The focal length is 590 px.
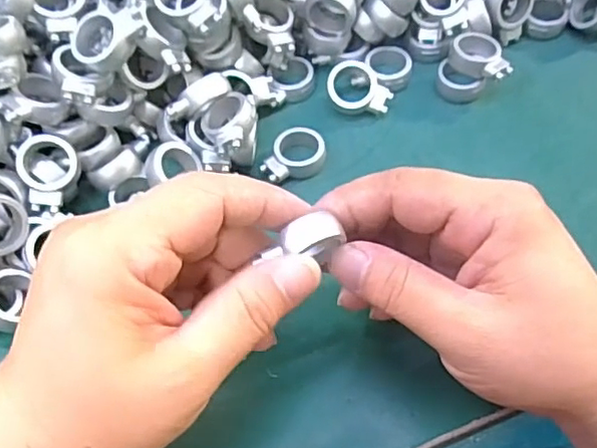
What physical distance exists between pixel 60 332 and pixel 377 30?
9.34 inches

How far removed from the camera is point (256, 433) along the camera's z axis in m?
0.232

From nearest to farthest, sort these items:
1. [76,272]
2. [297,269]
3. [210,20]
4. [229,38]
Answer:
[76,272]
[297,269]
[210,20]
[229,38]

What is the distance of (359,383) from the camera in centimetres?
23.6

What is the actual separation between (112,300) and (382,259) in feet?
0.291

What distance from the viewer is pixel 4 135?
265 mm

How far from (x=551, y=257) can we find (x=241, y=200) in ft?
0.321

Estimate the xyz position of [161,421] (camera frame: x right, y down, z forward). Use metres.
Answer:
(-0.041, 0.058, 0.170)

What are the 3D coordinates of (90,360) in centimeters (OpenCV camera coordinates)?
(-5.7, 3.8, 16.2)

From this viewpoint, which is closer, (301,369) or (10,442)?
(10,442)

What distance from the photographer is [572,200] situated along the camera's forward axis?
10.87 inches

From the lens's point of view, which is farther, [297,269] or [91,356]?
[297,269]

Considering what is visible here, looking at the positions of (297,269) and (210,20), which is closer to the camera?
(297,269)

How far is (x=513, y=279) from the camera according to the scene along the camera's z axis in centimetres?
17.9

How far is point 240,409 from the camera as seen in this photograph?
0.777ft

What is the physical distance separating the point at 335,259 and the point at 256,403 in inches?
2.98

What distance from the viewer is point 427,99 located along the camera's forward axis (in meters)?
0.317

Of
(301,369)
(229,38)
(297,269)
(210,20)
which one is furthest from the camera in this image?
(229,38)

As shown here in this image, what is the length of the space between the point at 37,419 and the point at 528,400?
148 mm

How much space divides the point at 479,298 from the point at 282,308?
2.47 inches

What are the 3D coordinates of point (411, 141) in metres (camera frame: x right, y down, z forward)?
(0.059, -0.042, 0.304)

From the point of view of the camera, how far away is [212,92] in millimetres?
290

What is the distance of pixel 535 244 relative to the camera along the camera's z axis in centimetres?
17.8
